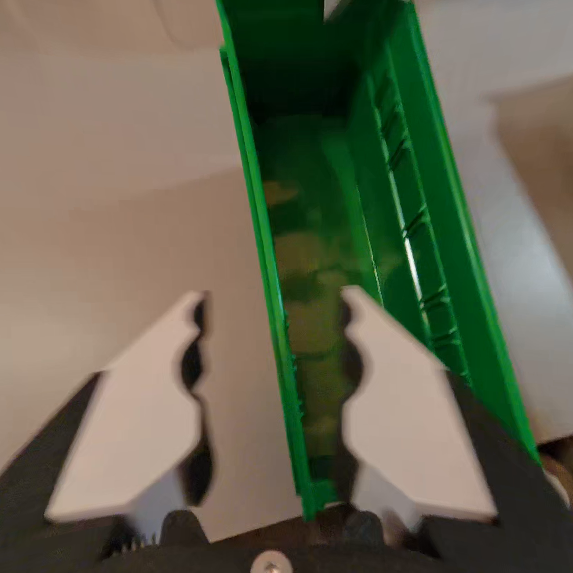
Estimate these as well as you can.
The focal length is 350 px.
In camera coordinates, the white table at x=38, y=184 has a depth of 0.332 m.
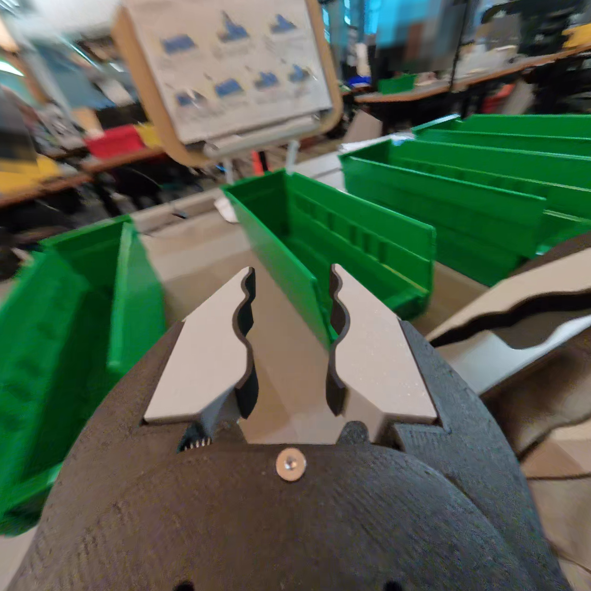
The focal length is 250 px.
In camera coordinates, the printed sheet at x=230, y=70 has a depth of 0.407 m.
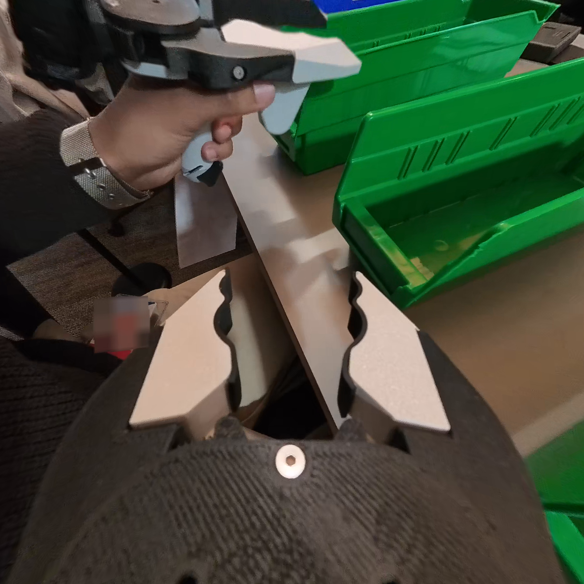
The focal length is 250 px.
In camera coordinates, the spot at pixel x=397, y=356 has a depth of 0.079 m.
